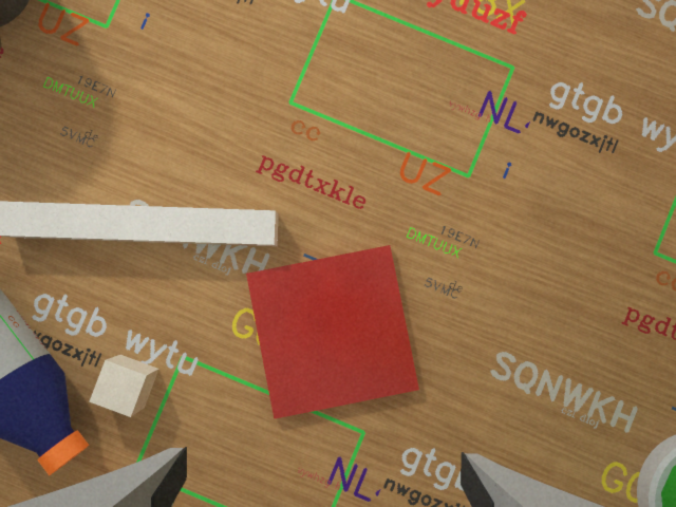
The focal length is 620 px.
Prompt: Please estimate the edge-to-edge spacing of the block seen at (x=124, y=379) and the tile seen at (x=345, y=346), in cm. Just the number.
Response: 8

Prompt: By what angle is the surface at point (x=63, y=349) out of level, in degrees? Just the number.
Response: 0

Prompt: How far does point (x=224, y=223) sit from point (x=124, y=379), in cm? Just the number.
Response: 13

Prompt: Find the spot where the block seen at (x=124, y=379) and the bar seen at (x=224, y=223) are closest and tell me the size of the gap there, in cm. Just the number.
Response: 8

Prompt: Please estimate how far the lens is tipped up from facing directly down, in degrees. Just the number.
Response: 2

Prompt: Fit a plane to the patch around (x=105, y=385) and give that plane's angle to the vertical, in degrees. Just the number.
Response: 90

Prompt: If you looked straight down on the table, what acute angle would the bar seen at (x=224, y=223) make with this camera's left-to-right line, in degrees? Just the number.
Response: 2

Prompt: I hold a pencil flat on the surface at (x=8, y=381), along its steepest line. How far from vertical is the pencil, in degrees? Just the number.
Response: 63

